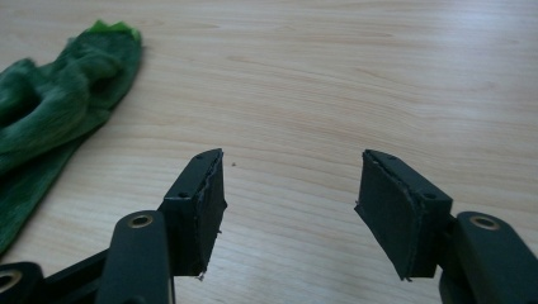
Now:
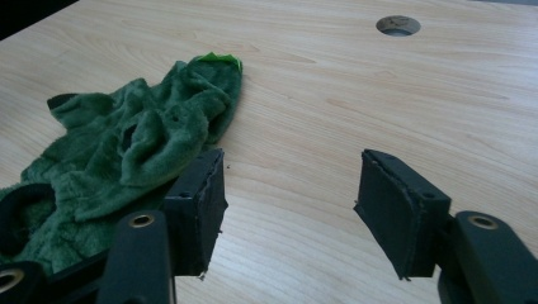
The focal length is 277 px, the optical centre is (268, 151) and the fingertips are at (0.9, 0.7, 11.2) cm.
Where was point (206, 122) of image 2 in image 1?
[83, 79]
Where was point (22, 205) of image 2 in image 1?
out of view
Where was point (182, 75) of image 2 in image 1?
[72, 49]
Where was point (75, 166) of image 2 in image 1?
out of view
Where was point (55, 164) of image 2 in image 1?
out of view
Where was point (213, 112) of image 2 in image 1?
[97, 72]
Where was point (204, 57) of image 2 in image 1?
[94, 27]
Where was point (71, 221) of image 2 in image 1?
out of view
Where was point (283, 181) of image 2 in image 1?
[179, 134]
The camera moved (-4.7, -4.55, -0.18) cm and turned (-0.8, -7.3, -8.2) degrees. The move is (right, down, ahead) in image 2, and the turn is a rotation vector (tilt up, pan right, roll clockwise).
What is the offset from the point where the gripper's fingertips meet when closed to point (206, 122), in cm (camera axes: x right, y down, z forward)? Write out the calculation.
Same point in image 1: (83, 79)
Lens distortion: small
Without the rotation = (83, 79) rotated by (0.8, 7.3, 8.2) degrees = (141, 58)
Disparity in x = 141 - 206 = -65 px
Pixels from centre = 141 - 268 = -127 px
Depth = (focal length · move right - pixels from centre · move ahead) / disparity = (277 · (-4.7) - (-127) · (-0.18)) / (-65) = (-1301.9 - 22.86) / (-65) = -1324.76 / (-65) = 20.4 cm
Right of the camera = (x - centre x) · depth / focal length = (206 - 268) · 20.4 / 277 = -4.6 cm
Down from the camera = (y - centre y) · depth / focal length = (122 - 151) · 20.4 / 277 = -2.1 cm
From the fingertips = (right, down, depth) - fingertips = (-4.6, -2.1, 20.4) - (0.9, 0.7, 11.2) = (-5.5, -2.8, 9.2) cm
Between the fingers? no
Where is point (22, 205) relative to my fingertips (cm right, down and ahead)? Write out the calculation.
Same point in image 1: out of view, so can't triangulate
Depth by eye ≈ 19.7 cm
Right of the camera ≈ -17.7 cm
Down from the camera ≈ 3.9 cm
From the fingertips = (right, down, depth) - fingertips = (-17.7, 3.9, 19.7) - (0.9, 0.7, 11.2) = (-18.6, 3.2, 8.5) cm
Between the fingers? no
